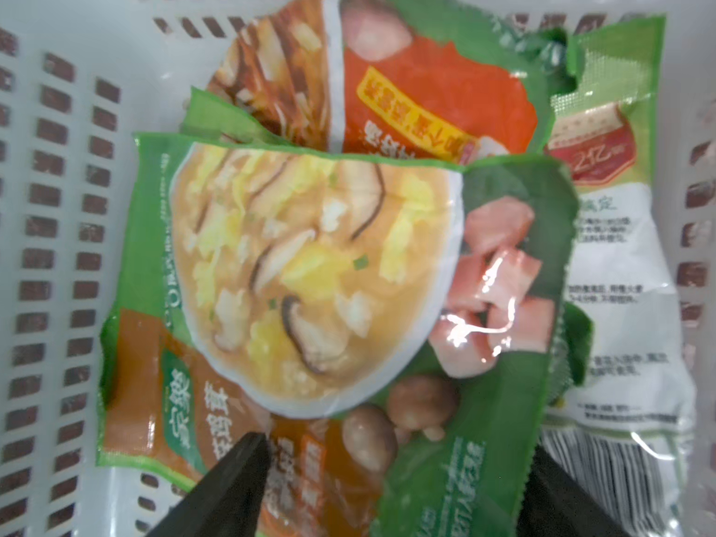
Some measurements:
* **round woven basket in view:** No.
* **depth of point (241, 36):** 101 mm.
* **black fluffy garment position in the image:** No black fluffy garment visible.
